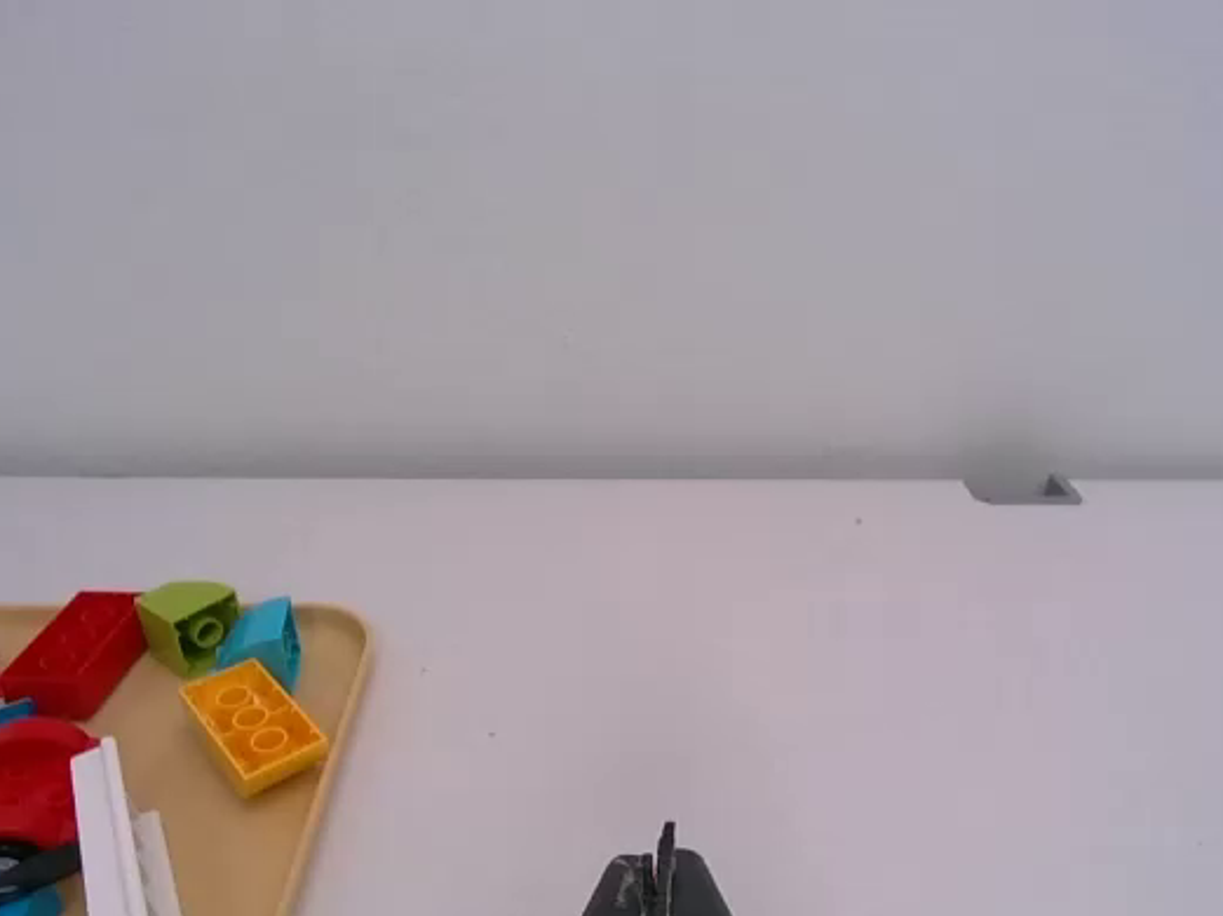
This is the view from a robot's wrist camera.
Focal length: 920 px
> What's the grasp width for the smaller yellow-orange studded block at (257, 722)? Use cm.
3.5 centimetres
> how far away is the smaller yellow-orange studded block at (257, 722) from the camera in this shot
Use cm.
35.0 centimetres
